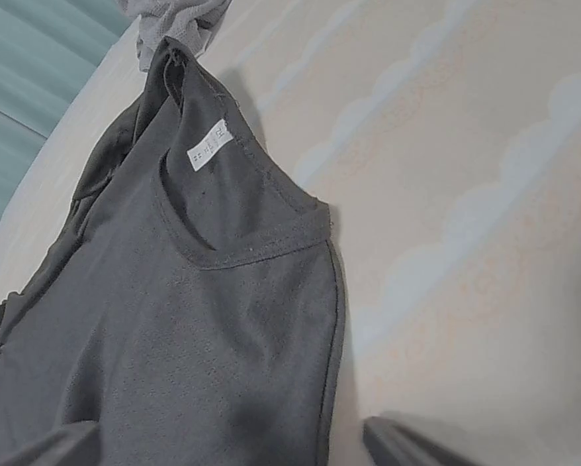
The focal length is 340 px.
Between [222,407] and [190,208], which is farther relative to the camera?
[190,208]

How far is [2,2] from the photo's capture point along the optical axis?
0.94 m

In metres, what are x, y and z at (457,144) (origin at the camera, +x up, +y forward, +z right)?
(0.033, 0.122, 0.062)

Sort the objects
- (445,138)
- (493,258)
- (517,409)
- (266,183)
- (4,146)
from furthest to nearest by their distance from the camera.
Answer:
1. (4,146)
2. (266,183)
3. (445,138)
4. (493,258)
5. (517,409)

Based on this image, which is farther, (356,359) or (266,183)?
(266,183)

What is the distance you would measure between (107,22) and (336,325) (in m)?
1.65

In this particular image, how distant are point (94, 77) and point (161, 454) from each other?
3.829 feet

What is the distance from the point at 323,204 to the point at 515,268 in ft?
0.25

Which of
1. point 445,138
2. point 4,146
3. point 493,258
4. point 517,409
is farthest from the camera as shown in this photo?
point 4,146

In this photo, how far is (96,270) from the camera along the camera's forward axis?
0.824 feet

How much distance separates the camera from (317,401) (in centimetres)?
10.3

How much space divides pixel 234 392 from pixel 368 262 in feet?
0.23

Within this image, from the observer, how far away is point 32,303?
12.99 inches

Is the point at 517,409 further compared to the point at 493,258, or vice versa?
the point at 493,258

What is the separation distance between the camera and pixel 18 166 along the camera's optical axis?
1.39 m

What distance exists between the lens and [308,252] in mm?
137

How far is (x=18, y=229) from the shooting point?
66.4 centimetres

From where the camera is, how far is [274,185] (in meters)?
0.17

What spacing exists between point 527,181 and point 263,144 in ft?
0.44

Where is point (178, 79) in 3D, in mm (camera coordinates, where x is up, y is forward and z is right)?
(114, 232, -79)

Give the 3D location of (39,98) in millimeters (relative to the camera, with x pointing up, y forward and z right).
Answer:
(651, 1261, -1129)

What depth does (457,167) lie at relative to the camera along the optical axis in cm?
11.9

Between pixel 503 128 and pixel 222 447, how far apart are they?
0.488 feet
